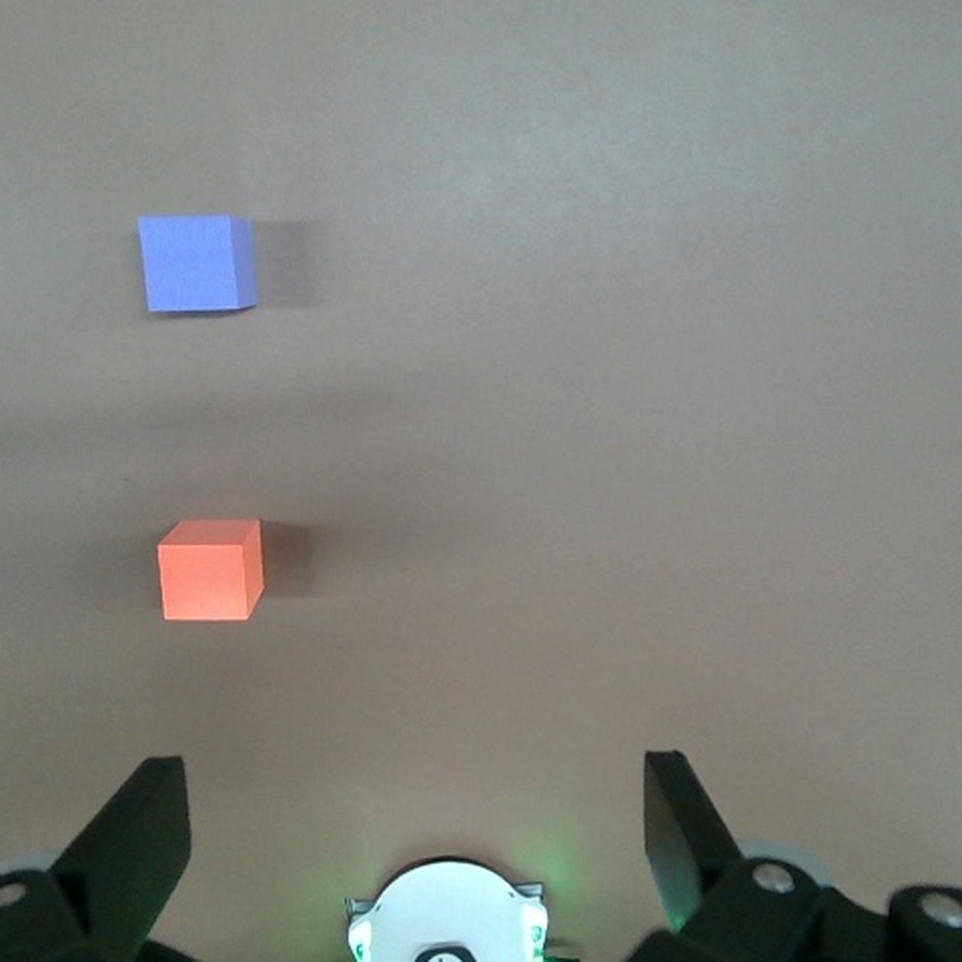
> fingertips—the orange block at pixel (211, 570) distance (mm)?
440 millimetres.
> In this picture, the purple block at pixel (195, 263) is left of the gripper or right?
Left.
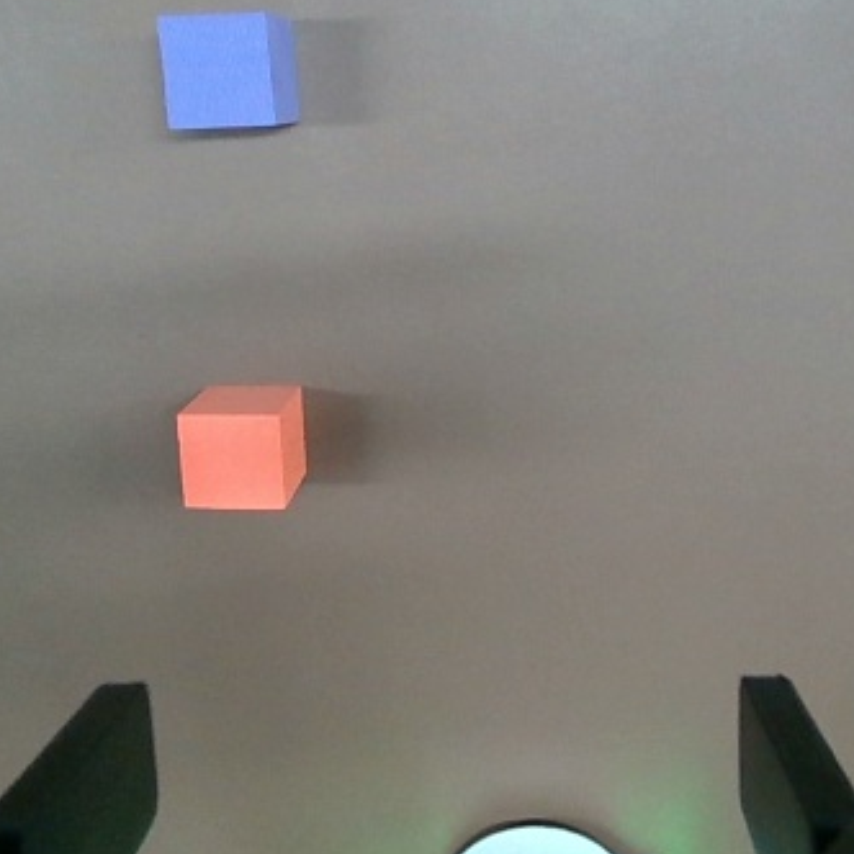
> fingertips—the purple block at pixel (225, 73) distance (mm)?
447 millimetres.
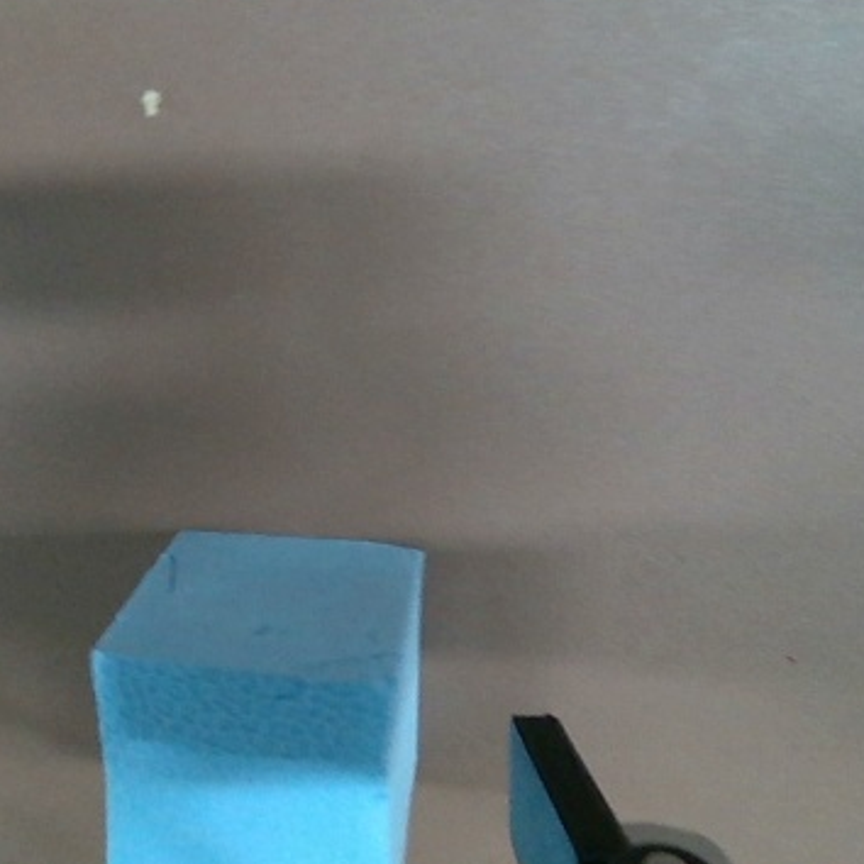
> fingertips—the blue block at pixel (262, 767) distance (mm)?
7 millimetres.
